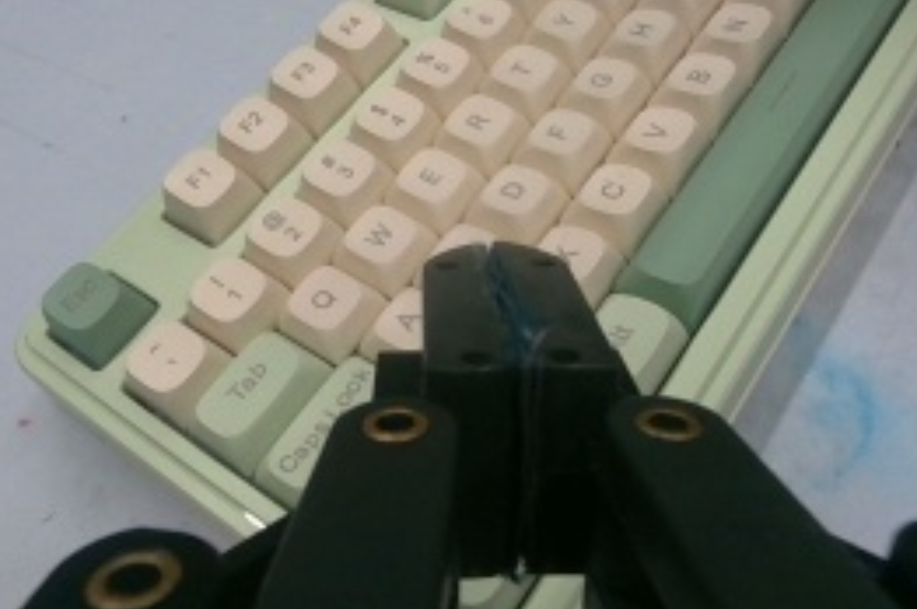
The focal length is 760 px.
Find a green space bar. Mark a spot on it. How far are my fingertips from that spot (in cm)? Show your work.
Where the fingertips would meet: pixel (482, 328), depth ≈ 10.8 cm
Green space bar: pixel (698, 243), depth ≈ 15.0 cm
Forward = object depth - fingertip depth = 15.0 - 10.8 = 4.2 cm
Right of the fingertips ≈ 4.4 cm
Down from the fingertips ≈ -1.9 cm
Distance = √(forward² + right² + down²) = √(4.2² + 4.4² + (-1.9)²) = 6.4 cm
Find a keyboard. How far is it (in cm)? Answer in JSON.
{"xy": [614, 103], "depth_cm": 17.1}
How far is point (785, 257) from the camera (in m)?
0.153
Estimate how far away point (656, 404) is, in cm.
8.1
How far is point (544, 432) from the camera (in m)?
0.084
